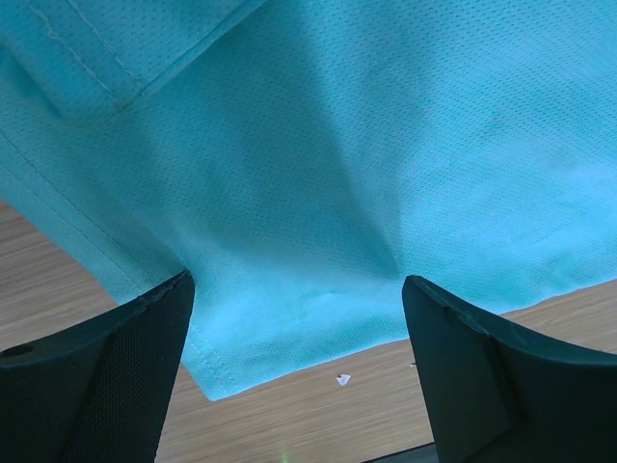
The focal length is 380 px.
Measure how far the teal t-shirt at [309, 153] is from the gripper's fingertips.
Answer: 5.2 cm
